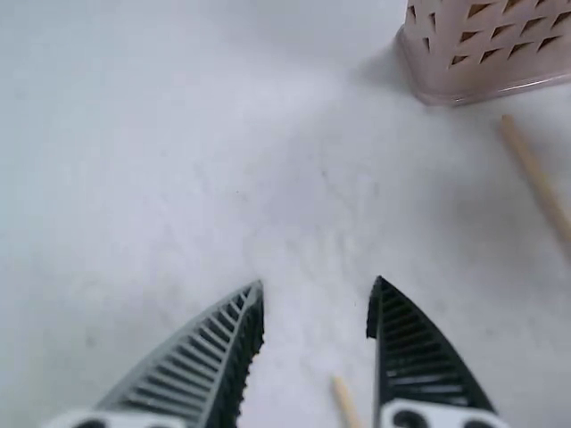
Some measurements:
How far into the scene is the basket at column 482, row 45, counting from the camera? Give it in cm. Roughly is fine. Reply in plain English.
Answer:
From where the picture was taken, the basket at column 482, row 45 is about 20 centimeters away.
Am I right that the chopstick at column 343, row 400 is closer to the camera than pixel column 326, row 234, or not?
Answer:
Yep
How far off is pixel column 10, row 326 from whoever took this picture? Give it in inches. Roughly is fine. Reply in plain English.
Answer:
In this image, the depth of pixel column 10, row 326 is roughly 8 inches.
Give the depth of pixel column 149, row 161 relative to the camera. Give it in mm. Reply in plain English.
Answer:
Pixel column 149, row 161 sits 248 millimeters from the camera.
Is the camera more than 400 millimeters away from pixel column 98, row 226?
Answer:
Nope
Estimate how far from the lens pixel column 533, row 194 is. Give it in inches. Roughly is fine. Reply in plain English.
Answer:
The estimated depth of pixel column 533, row 194 from the camera is 8 inches.
